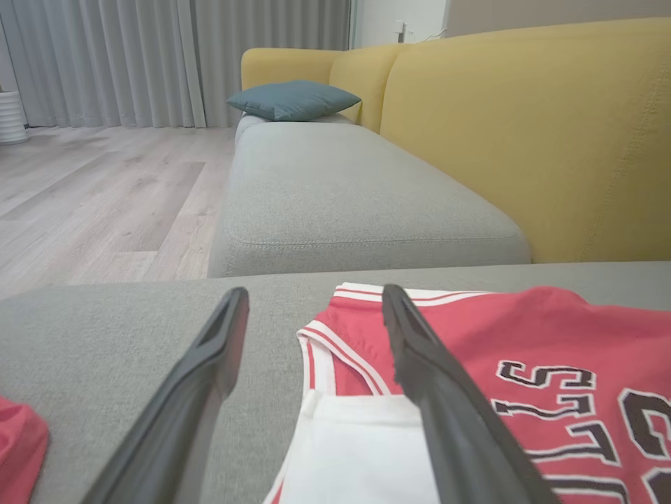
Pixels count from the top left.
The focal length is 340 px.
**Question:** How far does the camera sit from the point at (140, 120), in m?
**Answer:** 3.232 m

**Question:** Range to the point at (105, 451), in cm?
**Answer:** 18.0 cm

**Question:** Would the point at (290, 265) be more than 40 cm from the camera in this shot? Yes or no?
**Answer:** yes

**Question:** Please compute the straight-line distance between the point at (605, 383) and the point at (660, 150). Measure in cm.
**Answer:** 46.0 cm

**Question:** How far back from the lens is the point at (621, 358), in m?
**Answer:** 0.257 m

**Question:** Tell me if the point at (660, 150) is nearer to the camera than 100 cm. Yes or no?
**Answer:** yes

